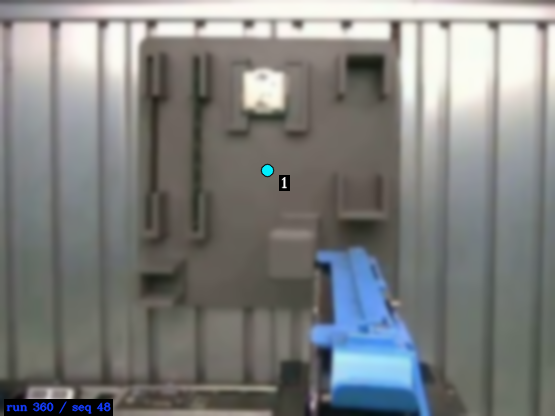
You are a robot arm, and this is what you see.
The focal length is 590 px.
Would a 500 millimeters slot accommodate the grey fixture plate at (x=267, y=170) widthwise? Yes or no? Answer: yes
